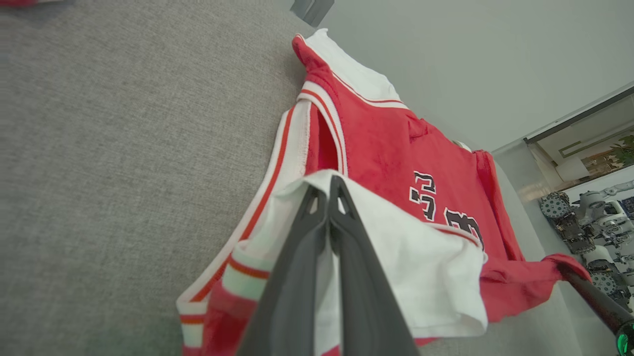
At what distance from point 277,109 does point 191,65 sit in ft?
0.197

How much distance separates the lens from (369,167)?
197 millimetres

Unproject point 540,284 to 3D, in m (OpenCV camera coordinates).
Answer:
(0.252, 0.129, 0.261)

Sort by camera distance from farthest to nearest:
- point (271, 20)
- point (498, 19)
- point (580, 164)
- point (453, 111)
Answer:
point (580, 164)
point (453, 111)
point (498, 19)
point (271, 20)

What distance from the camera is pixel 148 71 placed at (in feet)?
0.432

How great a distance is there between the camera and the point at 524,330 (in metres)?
0.256

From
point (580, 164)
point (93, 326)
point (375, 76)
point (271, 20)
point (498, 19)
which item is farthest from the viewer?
point (580, 164)

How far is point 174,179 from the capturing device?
115mm

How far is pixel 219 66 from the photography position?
0.163 m

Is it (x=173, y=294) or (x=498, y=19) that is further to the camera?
(x=498, y=19)

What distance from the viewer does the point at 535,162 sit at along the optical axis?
3.480 m

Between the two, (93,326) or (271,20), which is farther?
(271,20)

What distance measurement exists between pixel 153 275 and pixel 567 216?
328.4 cm

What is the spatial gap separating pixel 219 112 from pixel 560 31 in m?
0.894

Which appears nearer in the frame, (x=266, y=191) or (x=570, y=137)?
(x=266, y=191)

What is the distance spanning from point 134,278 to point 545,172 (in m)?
4.893

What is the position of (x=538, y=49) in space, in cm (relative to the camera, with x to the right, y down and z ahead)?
(61.8, -33.6, 64.3)

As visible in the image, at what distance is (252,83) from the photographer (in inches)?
6.82

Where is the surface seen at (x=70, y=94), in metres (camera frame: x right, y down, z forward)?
(-0.111, -0.034, 0.105)

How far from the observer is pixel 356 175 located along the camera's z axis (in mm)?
183

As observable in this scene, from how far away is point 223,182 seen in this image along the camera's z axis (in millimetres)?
129

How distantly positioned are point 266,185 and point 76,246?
0.273 feet
